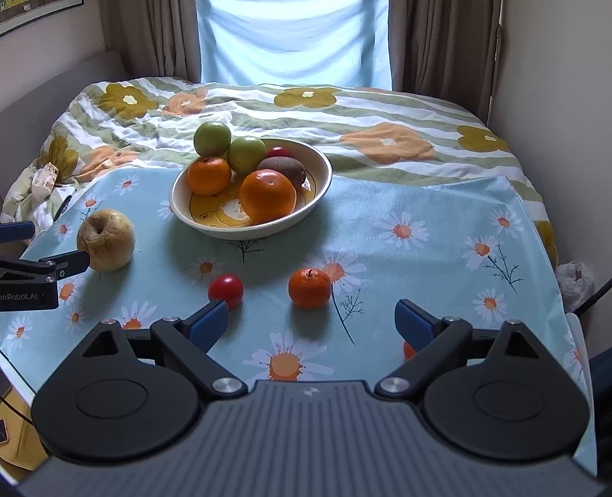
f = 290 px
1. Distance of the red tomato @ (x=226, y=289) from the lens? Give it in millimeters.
Approximately 237mm.
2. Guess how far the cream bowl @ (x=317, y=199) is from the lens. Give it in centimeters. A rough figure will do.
Approximately 30cm.
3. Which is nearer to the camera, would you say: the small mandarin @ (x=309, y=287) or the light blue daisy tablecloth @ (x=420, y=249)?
The small mandarin.
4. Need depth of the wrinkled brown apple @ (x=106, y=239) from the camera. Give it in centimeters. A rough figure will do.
Approximately 25cm.
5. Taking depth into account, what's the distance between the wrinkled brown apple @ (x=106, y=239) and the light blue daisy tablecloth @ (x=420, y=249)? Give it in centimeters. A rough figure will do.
Approximately 34cm.
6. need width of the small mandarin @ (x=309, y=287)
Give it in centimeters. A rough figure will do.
Approximately 4cm.
